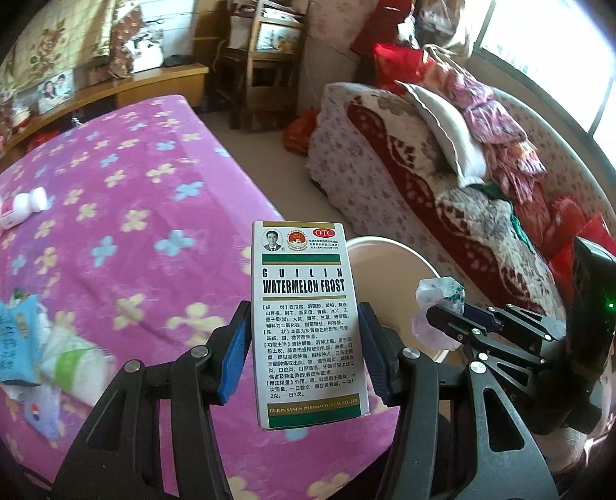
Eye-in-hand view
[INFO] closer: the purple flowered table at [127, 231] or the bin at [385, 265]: the purple flowered table
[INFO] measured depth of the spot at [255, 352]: 93 millimetres
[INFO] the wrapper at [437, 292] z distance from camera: 170 millimetres
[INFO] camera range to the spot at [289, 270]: 113 millimetres
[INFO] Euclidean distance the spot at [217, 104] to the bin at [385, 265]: 1620 millimetres
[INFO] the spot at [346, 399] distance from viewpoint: 88 millimetres
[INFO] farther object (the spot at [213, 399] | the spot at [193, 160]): the spot at [193, 160]
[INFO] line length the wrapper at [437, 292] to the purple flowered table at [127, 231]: 332 millimetres
